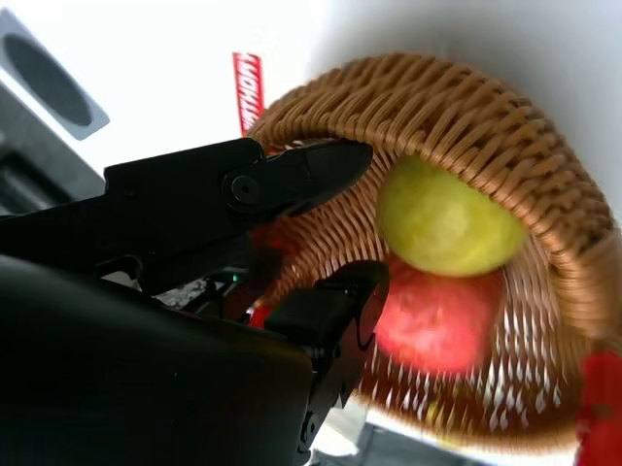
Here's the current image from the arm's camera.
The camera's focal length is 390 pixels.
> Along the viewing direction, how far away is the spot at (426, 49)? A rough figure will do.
6 inches
